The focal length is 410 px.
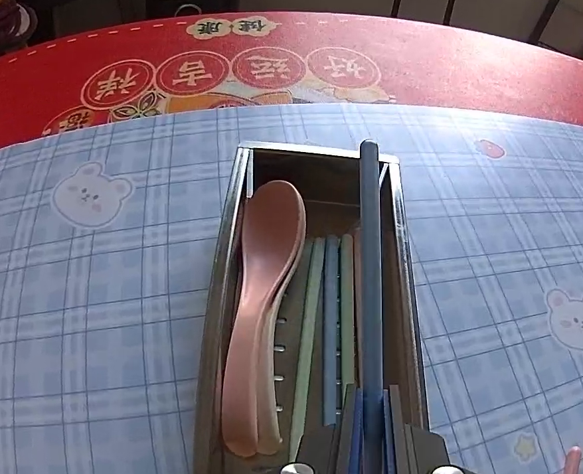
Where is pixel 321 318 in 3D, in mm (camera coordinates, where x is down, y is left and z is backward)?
(44, -16, -218)

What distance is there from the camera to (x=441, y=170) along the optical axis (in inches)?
11.81

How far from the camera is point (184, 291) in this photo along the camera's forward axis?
0.739 feet

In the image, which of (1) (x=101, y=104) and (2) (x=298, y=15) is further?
(2) (x=298, y=15)

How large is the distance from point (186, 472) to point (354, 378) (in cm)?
9.8

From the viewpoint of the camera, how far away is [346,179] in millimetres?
252

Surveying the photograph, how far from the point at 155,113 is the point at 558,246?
34.1 centimetres

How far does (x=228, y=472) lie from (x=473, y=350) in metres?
0.152

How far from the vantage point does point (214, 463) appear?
14.3cm

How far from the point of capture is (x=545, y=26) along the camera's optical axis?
3.845 feet

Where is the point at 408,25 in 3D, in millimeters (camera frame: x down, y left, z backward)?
(-280, -137, -467)

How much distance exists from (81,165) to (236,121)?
0.126 metres

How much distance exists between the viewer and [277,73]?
36.3cm

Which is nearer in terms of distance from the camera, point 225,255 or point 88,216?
point 225,255

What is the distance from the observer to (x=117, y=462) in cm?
16.7

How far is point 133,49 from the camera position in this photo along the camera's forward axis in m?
0.386

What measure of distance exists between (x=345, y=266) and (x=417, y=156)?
12.8cm

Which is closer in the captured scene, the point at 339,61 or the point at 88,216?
the point at 88,216

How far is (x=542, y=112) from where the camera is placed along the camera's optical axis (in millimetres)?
384

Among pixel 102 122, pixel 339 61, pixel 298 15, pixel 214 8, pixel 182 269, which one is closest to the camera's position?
pixel 182 269

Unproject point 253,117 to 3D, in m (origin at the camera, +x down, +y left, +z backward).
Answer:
(-0.096, 0.032, -0.319)

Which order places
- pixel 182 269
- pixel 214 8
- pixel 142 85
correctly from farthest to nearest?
pixel 214 8 > pixel 142 85 > pixel 182 269

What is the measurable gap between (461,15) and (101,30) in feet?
3.876
